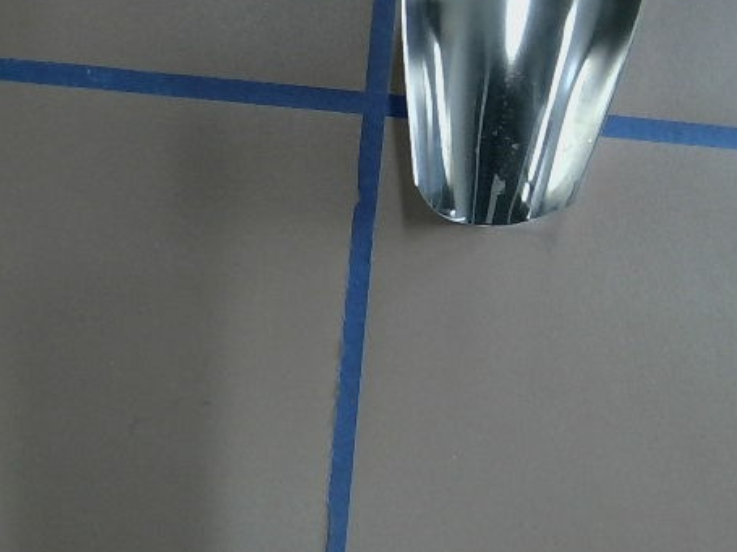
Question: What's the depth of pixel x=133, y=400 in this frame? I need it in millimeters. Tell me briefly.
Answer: 324 millimeters.

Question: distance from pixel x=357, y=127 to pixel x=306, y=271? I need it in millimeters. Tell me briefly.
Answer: About 67 millimeters, straight-line.

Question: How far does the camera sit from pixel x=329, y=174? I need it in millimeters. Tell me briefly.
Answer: Roughly 328 millimeters.

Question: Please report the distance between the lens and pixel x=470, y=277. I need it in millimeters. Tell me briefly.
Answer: 334 millimeters from the camera.

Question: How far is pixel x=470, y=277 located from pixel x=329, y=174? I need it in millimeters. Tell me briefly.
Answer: Just about 77 millimeters.

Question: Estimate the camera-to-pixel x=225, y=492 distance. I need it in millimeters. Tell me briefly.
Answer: Around 328 millimeters.

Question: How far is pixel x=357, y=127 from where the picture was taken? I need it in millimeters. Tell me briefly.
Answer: I'd estimate 328 millimeters.

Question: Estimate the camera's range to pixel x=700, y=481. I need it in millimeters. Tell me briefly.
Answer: The camera is 346 millimeters from pixel x=700, y=481.

